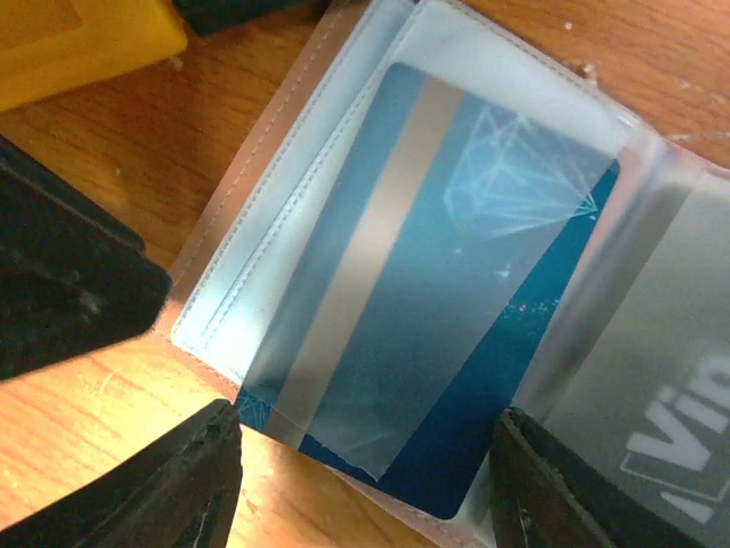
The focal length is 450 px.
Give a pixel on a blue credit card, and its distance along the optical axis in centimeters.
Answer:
(457,341), 9.4 centimeters

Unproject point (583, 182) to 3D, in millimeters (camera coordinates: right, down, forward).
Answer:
(46, -19, 94)

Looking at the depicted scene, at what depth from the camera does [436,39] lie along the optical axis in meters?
0.10

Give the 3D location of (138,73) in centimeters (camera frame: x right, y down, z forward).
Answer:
(-6.2, -5.4, 12.0)

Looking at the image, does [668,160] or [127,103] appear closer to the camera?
[668,160]

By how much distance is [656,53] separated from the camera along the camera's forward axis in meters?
0.10

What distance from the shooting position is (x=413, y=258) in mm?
95

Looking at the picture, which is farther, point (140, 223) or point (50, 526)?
point (140, 223)

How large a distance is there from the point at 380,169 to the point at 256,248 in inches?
1.29

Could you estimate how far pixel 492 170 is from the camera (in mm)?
95

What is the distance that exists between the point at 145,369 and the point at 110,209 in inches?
1.72

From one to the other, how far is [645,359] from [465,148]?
0.06m

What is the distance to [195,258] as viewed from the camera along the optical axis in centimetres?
11.3

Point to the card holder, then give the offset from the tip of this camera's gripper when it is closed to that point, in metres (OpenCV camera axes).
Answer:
(245, 206), offset (-0.029, -0.048, 0.008)

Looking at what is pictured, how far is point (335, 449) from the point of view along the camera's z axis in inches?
3.74

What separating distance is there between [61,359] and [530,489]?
87mm

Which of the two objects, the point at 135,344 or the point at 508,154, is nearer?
the point at 508,154

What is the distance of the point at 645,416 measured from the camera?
0.09 m

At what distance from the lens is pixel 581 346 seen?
0.09 m
